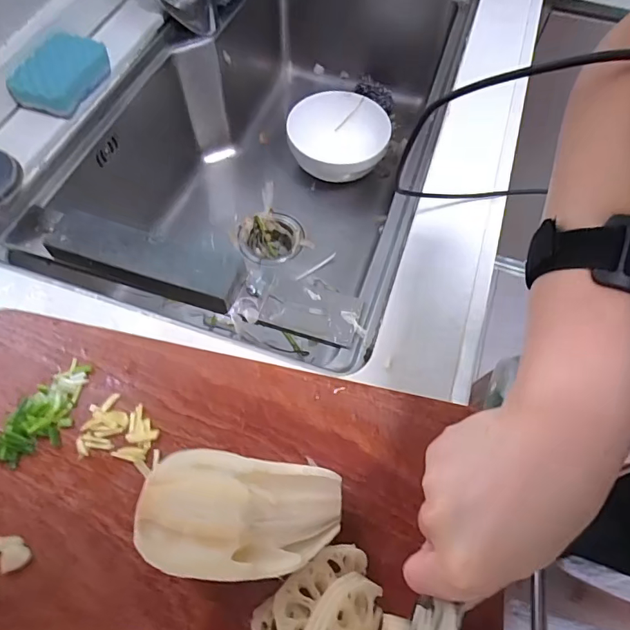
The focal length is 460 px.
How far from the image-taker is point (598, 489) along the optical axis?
19.9 cm

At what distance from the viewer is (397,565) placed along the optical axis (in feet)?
1.013

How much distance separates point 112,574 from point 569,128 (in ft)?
1.255

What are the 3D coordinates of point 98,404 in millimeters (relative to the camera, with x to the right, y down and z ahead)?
(-167, 70, 357)

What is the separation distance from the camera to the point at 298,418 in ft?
1.180

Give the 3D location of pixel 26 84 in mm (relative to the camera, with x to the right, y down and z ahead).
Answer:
(-337, -269, 538)

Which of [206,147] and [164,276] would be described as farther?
[206,147]

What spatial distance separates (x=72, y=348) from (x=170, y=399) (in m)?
0.096

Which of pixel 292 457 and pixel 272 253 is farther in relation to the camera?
pixel 272 253

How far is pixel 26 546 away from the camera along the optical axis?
1.011 feet

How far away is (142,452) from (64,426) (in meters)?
0.065

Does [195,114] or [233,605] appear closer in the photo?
[233,605]

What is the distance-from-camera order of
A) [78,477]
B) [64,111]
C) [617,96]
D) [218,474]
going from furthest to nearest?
[64,111] > [78,477] > [218,474] > [617,96]

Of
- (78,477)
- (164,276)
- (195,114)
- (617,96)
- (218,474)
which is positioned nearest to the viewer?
(617,96)

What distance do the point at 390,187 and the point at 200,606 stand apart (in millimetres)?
721

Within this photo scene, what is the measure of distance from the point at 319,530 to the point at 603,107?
11.43 inches

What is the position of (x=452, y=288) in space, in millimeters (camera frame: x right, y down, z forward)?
(136, -26, 455)

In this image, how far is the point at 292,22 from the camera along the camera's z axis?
912mm

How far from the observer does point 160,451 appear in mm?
343

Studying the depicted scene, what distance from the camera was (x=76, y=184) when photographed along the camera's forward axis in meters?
0.768

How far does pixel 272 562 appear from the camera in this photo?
278mm

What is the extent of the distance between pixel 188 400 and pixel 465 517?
9.21 inches

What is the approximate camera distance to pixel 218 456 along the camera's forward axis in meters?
0.299
